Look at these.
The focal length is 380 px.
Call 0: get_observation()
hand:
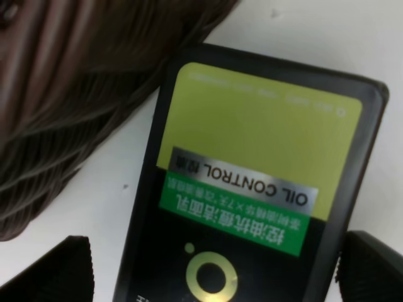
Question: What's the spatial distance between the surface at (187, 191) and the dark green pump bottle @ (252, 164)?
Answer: 0.021 m

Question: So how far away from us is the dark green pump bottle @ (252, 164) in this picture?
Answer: 0.104 m

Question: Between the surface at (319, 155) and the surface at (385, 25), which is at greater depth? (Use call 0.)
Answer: the surface at (385, 25)

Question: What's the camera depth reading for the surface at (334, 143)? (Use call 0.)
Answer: 0.098 m

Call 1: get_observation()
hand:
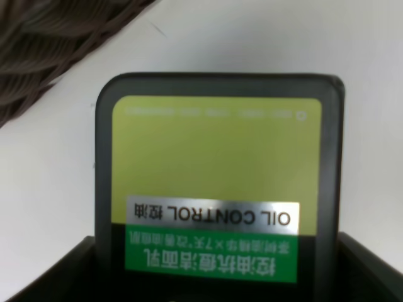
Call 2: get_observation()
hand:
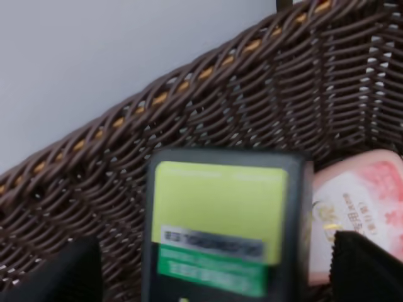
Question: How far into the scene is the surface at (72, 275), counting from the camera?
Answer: 0.100 m

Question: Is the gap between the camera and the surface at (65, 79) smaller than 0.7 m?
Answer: yes

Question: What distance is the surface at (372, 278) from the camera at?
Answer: 0.097 m

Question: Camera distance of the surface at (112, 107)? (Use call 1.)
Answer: 0.096 m

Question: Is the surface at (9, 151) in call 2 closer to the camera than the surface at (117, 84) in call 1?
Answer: no

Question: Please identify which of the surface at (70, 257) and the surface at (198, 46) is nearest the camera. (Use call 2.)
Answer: the surface at (70, 257)

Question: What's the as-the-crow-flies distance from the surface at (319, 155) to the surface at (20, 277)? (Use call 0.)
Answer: 0.080 m

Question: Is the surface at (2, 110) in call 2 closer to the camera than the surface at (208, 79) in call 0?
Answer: no

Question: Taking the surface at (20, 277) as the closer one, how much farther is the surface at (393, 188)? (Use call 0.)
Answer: 0.036 m

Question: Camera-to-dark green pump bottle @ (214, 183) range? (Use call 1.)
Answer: 0.093 m

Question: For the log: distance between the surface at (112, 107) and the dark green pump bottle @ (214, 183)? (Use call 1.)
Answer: 0.032 m

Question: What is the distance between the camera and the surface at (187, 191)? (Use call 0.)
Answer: 0.111 m

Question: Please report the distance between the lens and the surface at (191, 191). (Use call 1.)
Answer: 0.093 m

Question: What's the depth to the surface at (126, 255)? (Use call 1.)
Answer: 0.096 m

